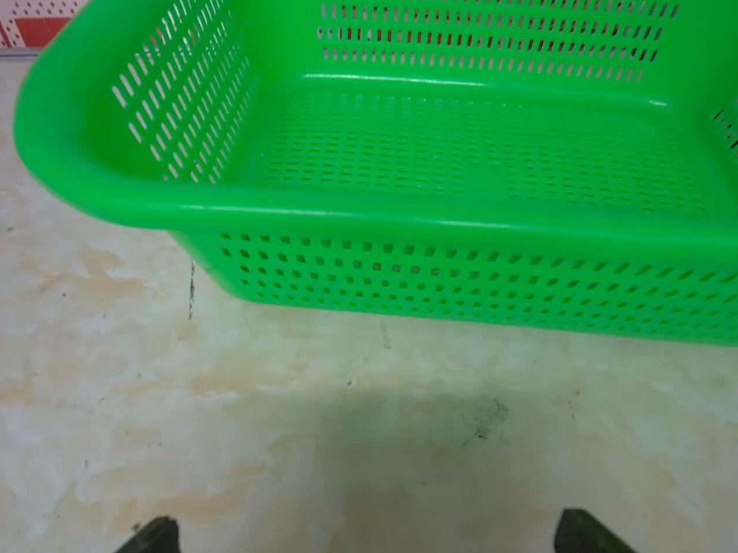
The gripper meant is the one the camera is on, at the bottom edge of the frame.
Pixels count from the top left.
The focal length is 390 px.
To reach the green basket at pixel (406, 213), the hand has to go right.
The up/down offset of the green basket at pixel (406, 213) from the tool axis, in the gripper's frame, is 2.6 inches up.
Projected onto the approach axis, the distance from the fingertips to the green basket at pixel (406, 213) comes to 1.7 inches.
